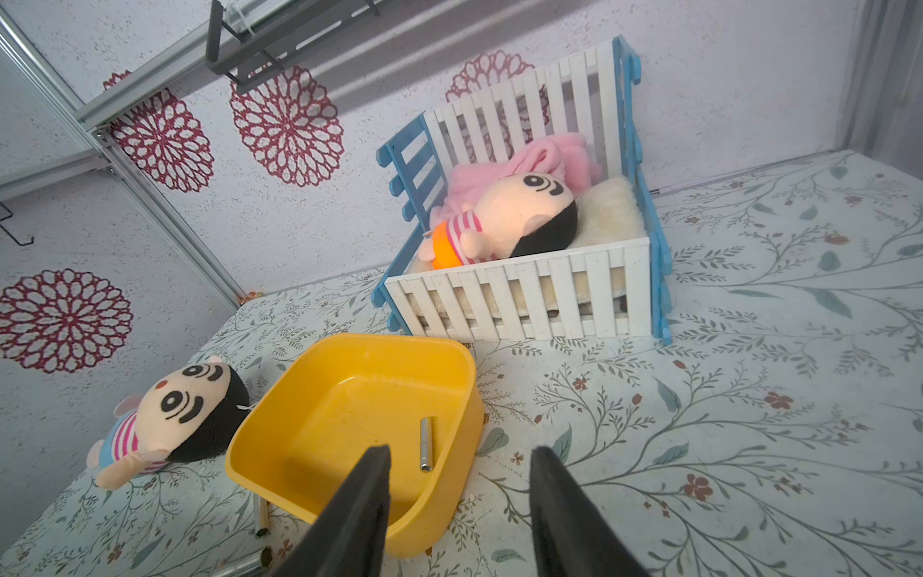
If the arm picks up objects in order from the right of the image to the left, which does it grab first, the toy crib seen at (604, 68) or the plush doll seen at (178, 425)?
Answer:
The toy crib.
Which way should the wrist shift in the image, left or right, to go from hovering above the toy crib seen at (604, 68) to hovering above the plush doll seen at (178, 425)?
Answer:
Left.
